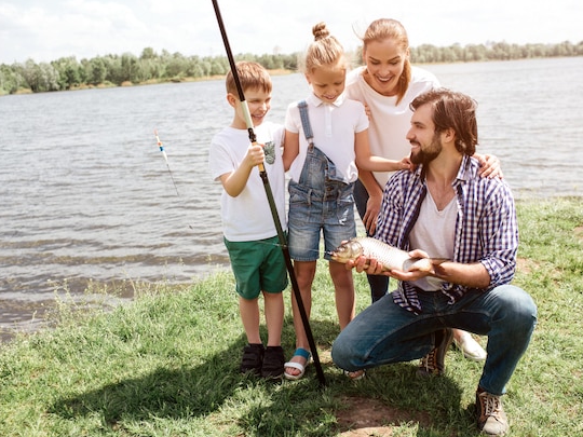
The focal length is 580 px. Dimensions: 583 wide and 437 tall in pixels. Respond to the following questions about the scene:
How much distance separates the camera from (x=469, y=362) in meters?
4.06

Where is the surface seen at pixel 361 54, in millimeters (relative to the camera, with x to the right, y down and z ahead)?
(496, -1168, 4148)

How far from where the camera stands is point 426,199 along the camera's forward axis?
11.4ft

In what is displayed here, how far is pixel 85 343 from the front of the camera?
474cm

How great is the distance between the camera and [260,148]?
3.49 meters

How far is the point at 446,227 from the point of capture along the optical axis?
343cm

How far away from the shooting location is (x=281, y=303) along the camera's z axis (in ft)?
13.8

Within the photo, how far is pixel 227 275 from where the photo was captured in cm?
623

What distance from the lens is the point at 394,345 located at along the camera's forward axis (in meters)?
3.57

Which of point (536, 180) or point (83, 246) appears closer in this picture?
point (83, 246)

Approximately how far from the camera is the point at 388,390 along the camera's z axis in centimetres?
371

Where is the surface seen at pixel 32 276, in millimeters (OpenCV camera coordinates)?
(-3722, 840, 8518)

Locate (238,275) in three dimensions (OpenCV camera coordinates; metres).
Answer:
(-0.37, 0.40, 4.05)

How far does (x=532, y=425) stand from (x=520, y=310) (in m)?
0.71

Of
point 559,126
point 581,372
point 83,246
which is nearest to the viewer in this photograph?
point 581,372

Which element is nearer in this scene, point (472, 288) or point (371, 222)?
point (472, 288)

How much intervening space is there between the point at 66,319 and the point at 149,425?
2.50 meters

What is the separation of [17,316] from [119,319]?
2.63 m

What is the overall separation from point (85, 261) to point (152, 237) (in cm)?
123

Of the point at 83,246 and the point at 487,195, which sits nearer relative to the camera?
the point at 487,195

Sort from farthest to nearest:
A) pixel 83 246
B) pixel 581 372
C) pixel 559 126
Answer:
pixel 559 126, pixel 83 246, pixel 581 372

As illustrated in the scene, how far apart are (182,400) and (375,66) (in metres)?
2.49

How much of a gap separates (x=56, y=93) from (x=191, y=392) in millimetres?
81132
